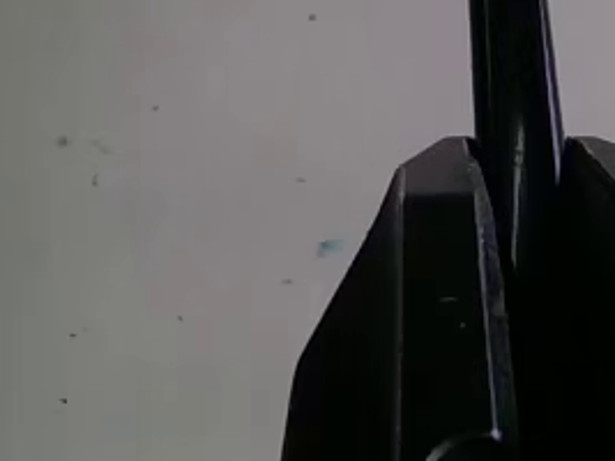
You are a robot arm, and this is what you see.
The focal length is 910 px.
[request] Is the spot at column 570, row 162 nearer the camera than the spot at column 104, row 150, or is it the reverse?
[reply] the spot at column 570, row 162
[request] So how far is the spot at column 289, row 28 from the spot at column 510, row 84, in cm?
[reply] 9.9 cm
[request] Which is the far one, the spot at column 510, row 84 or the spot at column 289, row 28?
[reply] the spot at column 289, row 28
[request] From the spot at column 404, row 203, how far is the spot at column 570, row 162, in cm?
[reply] 2.7 cm
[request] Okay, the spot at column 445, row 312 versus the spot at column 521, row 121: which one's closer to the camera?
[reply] the spot at column 445, row 312
